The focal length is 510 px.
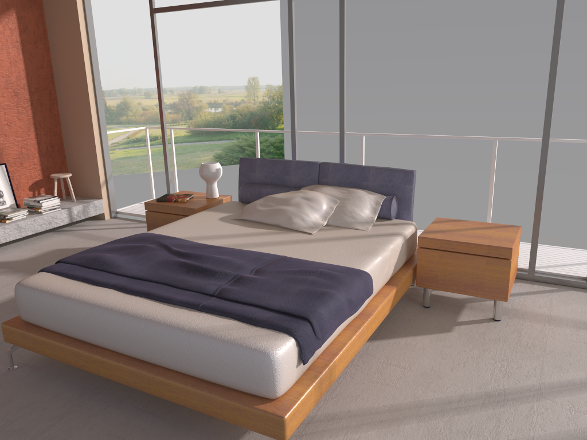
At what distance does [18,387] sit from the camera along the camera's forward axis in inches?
116

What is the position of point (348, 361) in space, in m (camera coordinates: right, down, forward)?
(0.29, 0.76, 2.73)

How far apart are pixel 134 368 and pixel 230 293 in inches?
23.5

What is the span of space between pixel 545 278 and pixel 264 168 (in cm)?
257

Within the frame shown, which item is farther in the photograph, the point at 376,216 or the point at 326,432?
the point at 376,216

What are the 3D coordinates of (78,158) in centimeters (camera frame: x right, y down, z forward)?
(-269, -77, 637)

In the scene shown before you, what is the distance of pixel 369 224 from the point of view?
152 inches

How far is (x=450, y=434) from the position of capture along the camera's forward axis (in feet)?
8.06

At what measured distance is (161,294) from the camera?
269 centimetres

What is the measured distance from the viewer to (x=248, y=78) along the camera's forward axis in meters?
23.6

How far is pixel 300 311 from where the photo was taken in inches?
96.3

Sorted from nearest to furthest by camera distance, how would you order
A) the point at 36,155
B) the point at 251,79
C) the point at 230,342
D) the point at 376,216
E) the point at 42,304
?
the point at 230,342
the point at 42,304
the point at 376,216
the point at 36,155
the point at 251,79

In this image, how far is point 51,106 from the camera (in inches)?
245

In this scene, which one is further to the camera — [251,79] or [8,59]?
[251,79]

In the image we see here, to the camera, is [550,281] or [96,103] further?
[96,103]

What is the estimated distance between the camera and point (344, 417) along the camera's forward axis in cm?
260

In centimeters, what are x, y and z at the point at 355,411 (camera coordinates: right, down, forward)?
(32, 99, 264)

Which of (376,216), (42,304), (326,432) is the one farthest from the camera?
(376,216)

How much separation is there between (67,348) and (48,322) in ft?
0.73

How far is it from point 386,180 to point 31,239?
4.04 m

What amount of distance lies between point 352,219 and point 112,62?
66.8ft

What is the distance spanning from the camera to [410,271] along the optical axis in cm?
368

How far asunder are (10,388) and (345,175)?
9.30ft
